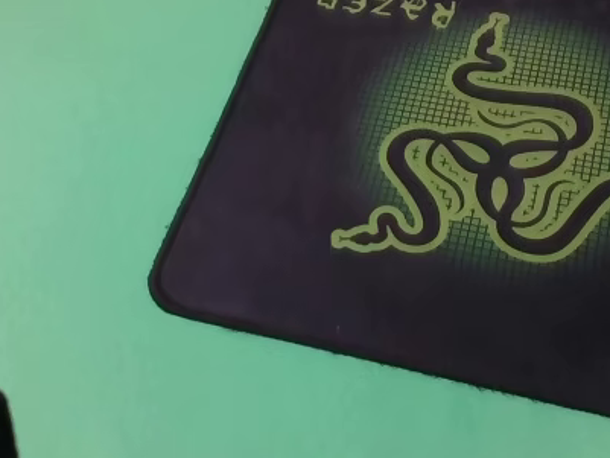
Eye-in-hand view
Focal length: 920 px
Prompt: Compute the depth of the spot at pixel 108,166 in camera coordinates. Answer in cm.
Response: 44 cm

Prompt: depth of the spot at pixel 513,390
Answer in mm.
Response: 361 mm

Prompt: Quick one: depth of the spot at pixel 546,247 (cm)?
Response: 39 cm

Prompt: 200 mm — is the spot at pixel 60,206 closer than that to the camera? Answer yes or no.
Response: no

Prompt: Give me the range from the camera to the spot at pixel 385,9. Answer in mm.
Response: 468 mm

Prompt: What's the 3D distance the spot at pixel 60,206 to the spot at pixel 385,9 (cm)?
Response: 19 cm

